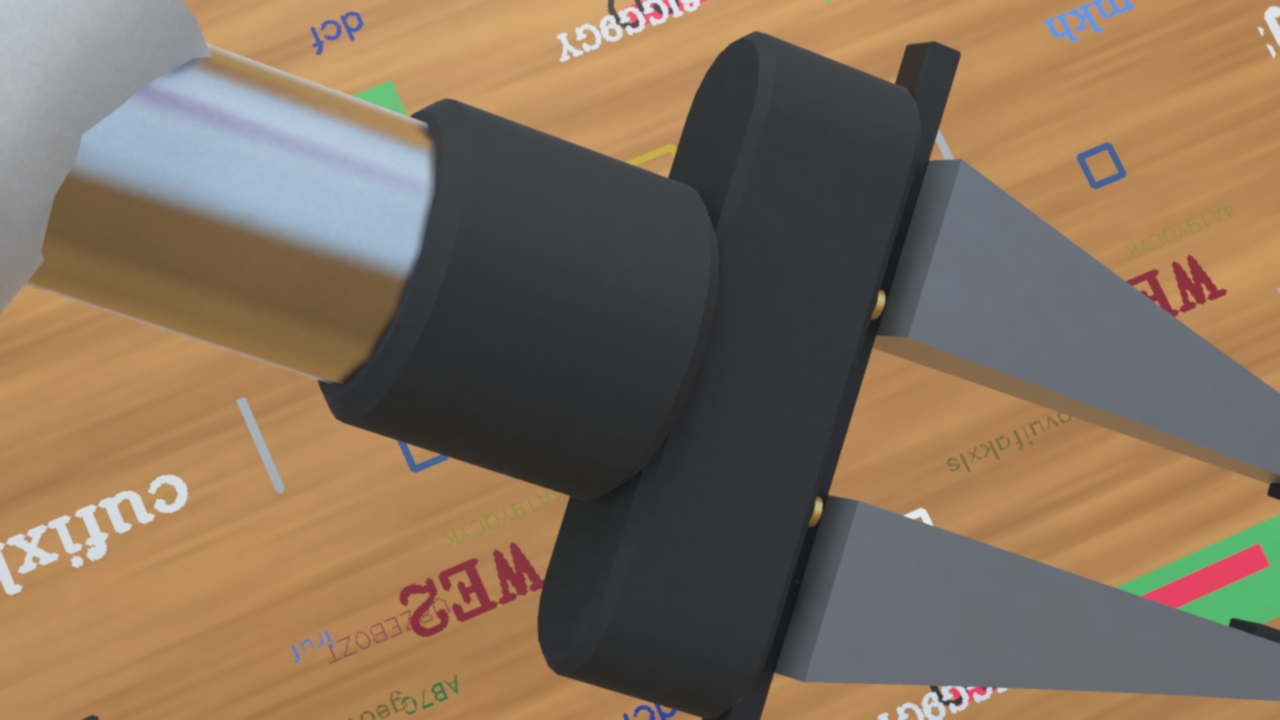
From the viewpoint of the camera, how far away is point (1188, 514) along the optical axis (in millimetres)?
841

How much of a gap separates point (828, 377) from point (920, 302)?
0.76 inches

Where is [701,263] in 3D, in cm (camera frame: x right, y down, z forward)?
(0.9, -1.4, 48.5)

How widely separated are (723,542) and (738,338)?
31 mm

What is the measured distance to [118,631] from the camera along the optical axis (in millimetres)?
800

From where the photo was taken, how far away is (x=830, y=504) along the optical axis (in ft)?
1.683

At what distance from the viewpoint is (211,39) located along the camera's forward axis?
843 millimetres

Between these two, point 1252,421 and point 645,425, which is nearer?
point 645,425

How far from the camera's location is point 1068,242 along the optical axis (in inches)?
20.42

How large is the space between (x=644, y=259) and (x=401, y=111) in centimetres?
37.3

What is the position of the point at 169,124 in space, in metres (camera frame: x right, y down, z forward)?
(-0.066, -0.033, 0.457)

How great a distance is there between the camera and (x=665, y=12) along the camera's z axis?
0.861 m

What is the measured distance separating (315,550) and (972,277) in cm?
33.4

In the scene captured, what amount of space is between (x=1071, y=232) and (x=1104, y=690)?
34.4 cm

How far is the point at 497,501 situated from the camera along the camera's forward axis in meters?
0.820

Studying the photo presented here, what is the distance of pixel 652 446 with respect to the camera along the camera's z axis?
48.7cm

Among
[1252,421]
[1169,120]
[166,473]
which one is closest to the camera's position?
[1252,421]

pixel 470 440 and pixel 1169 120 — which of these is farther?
pixel 1169 120

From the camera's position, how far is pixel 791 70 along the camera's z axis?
0.501 metres

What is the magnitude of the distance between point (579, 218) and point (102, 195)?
70 mm

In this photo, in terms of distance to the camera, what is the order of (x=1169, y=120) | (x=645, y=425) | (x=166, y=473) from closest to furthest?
(x=645, y=425) < (x=166, y=473) < (x=1169, y=120)

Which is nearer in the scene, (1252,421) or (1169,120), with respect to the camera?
(1252,421)

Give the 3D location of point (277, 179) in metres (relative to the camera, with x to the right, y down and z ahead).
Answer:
(-0.052, -0.026, 0.463)
